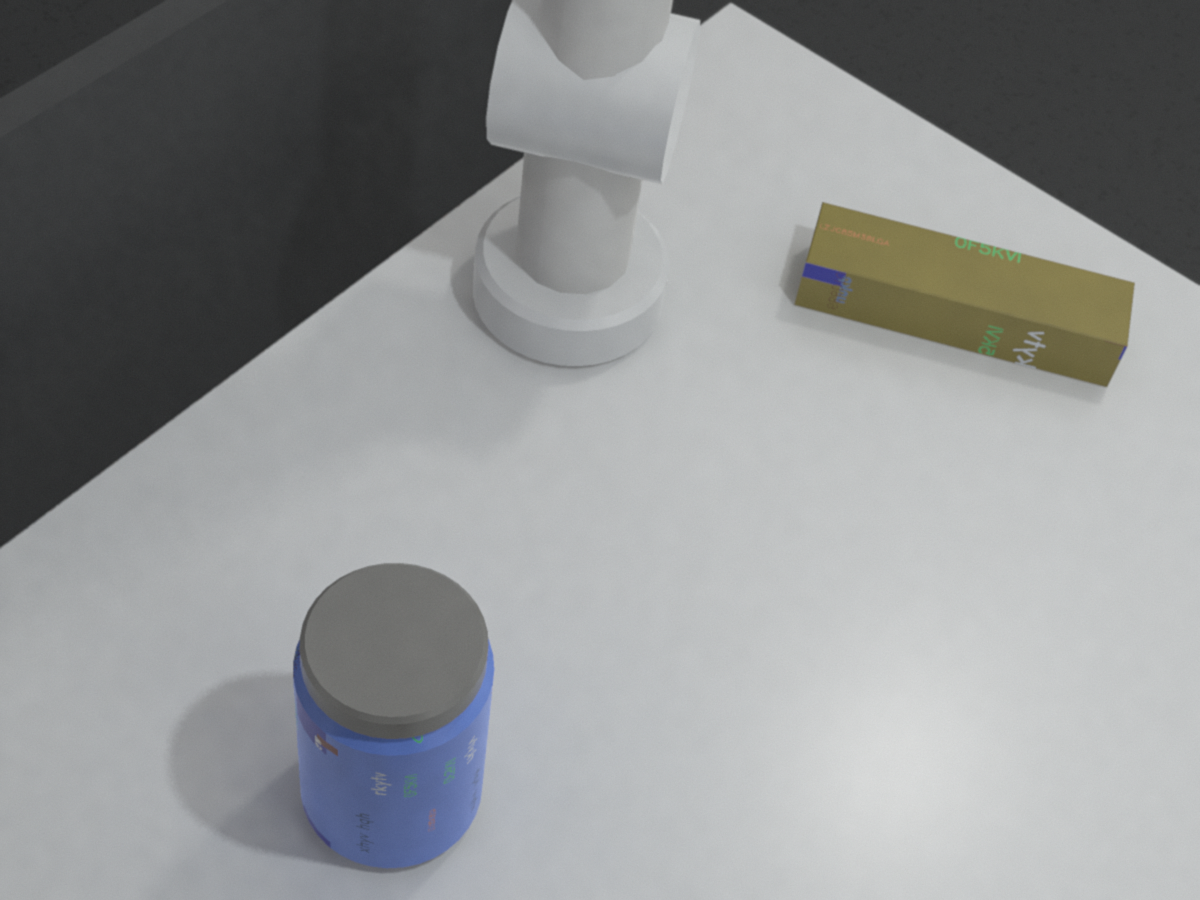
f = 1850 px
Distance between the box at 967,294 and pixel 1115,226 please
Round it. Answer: 50 inches
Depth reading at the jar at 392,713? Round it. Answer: 26 inches
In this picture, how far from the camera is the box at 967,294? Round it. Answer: 37 inches
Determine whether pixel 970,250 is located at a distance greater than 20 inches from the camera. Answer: yes
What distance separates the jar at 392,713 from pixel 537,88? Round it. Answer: 12 inches
